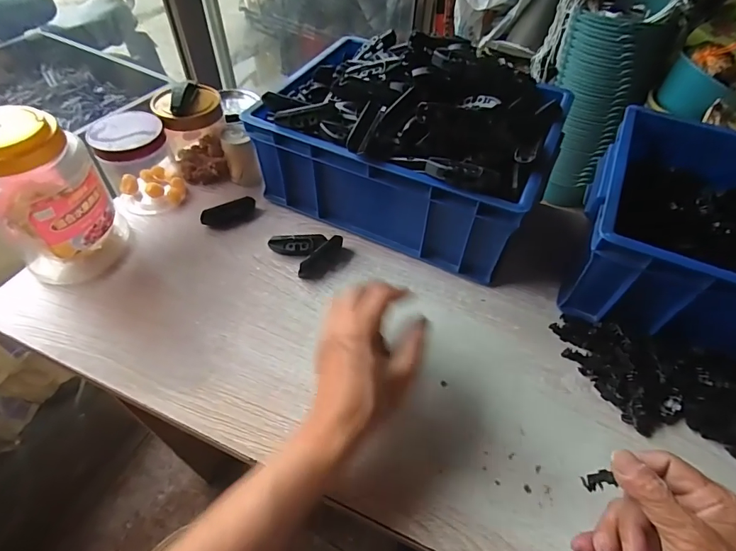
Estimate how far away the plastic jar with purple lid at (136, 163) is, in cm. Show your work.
Endpoints: (116, 113), (157, 213)
Real span ≈ 14.0 cm
Span in pixels = √((157 − 116)² + (213 − 113)²) = 108 px
Focal length ≈ 410 px
Distance from the camera = focal length × real span / span in pixels = 410 × 14.0 / 108 = 53.1 cm
